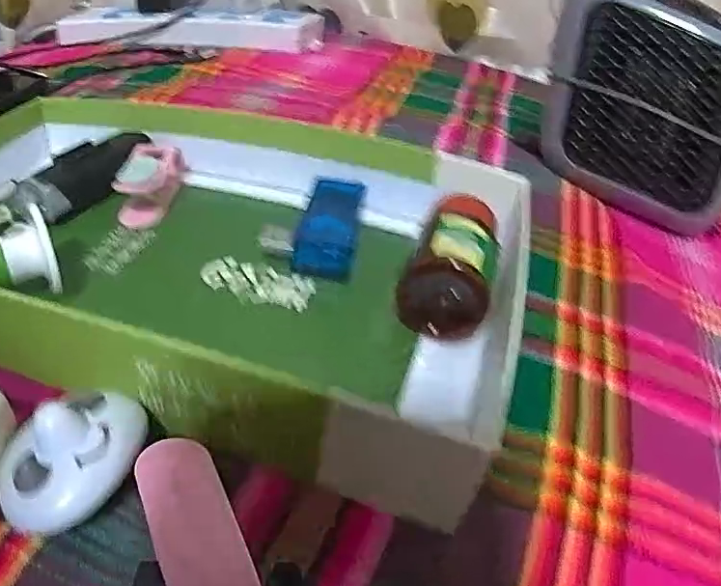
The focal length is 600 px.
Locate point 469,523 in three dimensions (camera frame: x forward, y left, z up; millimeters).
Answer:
(143, -30, -57)

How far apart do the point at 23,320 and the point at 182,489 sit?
6.9 centimetres

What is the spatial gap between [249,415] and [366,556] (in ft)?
0.14

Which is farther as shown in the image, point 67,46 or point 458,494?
point 67,46

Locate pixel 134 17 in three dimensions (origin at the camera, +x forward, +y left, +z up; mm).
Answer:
(496, 191, 273)

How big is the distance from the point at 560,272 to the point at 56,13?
618 mm

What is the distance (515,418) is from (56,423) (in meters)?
0.13

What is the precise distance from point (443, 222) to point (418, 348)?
4.3 centimetres

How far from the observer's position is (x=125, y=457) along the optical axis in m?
0.12

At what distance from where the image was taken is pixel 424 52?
541 mm

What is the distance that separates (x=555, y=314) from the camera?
0.22 m

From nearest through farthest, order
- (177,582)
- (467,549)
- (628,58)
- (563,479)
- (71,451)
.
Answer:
(177,582) → (71,451) → (467,549) → (563,479) → (628,58)

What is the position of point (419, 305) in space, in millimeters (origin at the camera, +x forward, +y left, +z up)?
(188, -19, -4)

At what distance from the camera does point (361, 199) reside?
0.768ft

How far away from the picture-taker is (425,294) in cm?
18.5

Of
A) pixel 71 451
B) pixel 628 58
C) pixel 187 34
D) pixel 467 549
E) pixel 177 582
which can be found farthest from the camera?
pixel 187 34

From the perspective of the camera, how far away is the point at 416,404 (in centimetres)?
17.2

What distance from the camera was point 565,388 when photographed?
0.624 feet

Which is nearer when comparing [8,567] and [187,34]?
[8,567]

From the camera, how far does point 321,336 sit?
0.19 meters

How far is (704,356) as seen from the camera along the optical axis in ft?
0.73

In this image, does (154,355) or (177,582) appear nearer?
(177,582)

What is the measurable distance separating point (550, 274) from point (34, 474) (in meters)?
0.21
